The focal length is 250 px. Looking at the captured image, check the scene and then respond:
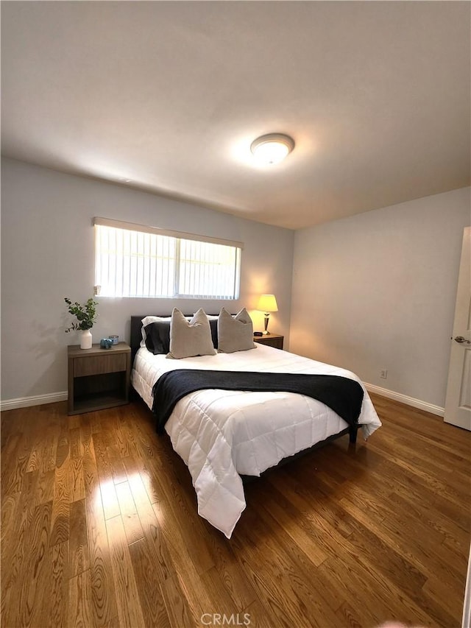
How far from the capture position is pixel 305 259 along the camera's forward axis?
432 centimetres

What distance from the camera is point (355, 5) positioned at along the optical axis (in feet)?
3.34

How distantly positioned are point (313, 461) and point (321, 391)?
62 cm

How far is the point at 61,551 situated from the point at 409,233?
13.3ft

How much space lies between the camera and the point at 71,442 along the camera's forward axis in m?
2.03

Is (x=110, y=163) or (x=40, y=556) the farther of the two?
(x=110, y=163)

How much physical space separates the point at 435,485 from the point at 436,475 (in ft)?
0.46

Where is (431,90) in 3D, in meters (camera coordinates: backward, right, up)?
(-1.40, 1.11, 1.26)

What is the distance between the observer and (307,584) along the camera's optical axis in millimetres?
1112

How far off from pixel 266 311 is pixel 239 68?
10.0 ft

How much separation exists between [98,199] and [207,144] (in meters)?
1.53

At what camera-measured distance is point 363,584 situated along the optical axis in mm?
1123

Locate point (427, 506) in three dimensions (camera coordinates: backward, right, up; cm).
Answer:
(-156, 120, -120)

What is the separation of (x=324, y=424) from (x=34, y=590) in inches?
66.3

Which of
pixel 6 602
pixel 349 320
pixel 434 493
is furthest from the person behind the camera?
pixel 349 320

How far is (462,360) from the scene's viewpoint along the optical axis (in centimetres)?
258

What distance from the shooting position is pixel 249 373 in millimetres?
2043

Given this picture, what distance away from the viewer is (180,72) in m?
1.36

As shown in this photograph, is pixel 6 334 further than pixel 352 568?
Yes

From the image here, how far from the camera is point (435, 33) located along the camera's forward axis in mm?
1115

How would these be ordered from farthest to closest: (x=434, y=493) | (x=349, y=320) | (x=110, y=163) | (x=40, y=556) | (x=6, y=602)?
(x=349, y=320)
(x=110, y=163)
(x=434, y=493)
(x=40, y=556)
(x=6, y=602)

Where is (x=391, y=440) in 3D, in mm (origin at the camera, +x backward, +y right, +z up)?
(-2260, 1418, -1148)

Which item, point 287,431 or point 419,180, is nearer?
point 287,431
